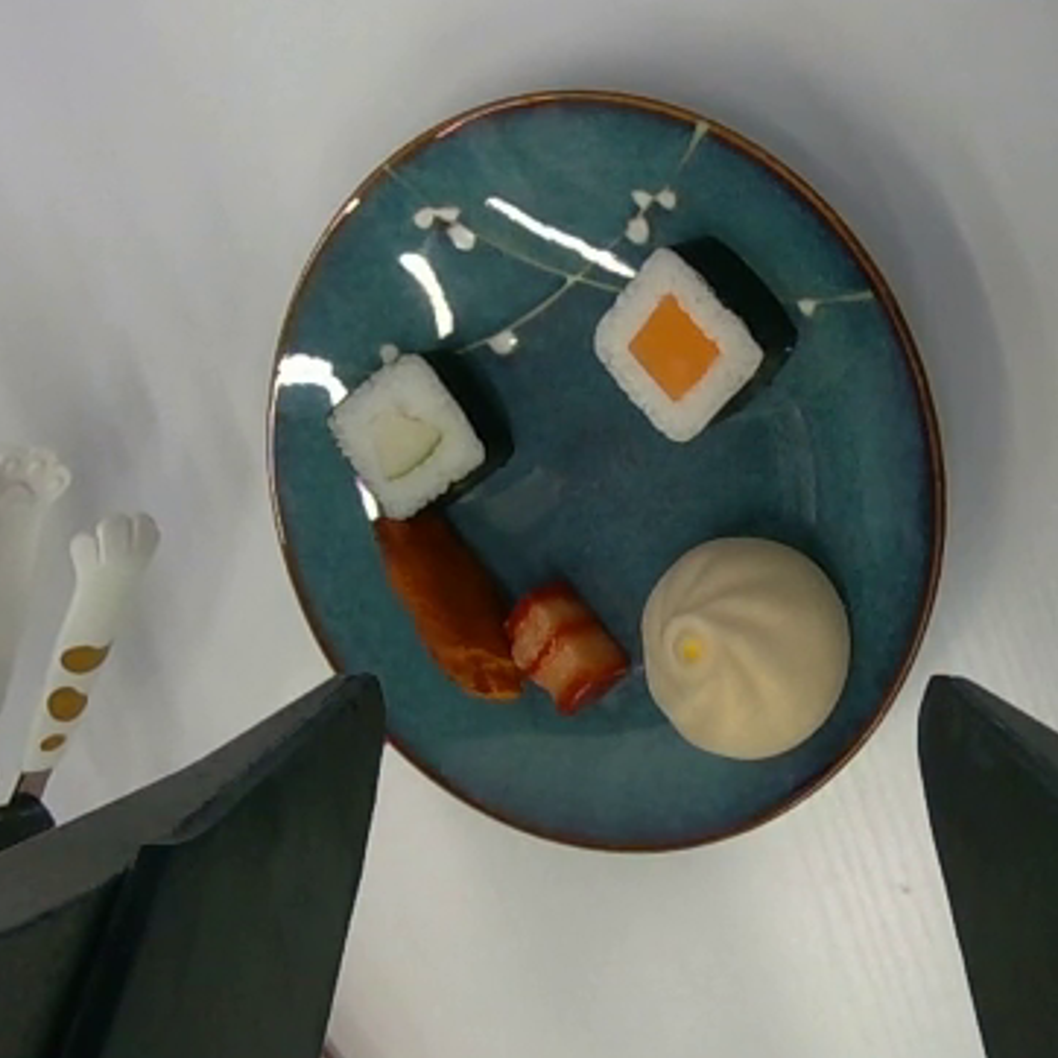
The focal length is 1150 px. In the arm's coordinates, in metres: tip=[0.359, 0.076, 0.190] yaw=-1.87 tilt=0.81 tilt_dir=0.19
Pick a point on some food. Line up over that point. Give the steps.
Food: pixel (743, 621)
Spot straight below the gripper: (927, 533)
Offset right in the picture ≈ -0.040 m
Offset up in the picture ≈ -0.022 m
Picture right, in the arm's axes = (cos(yaw), sin(yaw)) = (cos(-1.87), sin(-1.87)) = (-0.295, -0.956)
Picture up, in the arm's axes = (-sin(yaw), cos(yaw)) = (0.956, -0.295)
Move = offset right × picture right + offset up × picture up = -0.040 × (-0.295, -0.956) + (-0.022) × (0.956, -0.295) = (-0.009, 0.045) m
Target = tip + move = (0.359, 0.076) + (-0.009, 0.045) = (0.350, 0.121) m
Distance to move = √((-0.009)² + 0.045²) = 0.046 m
Already lined up (within 0.02 m)? 0.046 ≥ 0.02, so no
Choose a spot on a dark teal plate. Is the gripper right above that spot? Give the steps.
Dark teal plate: pixel (489, 246)
Spot straight below the gripper: (927, 533)
Offset right in the picture ≈ -0.131 m
Offset up in the picture ≈ 0.075 m
Picture right, in the arm's axes = (cos(yaw), sin(yaw)) = (cos(-1.87), sin(-1.87)) = (-0.295, -0.956)
Picture up, in the arm's axes = (-sin(yaw), cos(yaw)) = (0.956, -0.295)
Move = offset right × picture right + offset up × picture up = -0.131 × (-0.295, -0.956) + 0.075 × (0.956, -0.295) = (0.110, 0.103) m
Target = tip + move = (0.359, 0.076) + (0.110, 0.103) = (0.469, 0.179) m
Distance to move = √(0.110² + 0.103²) = 0.151 m
Lined up (within 0.02 m)? 0.151 ≥ 0.02, so no
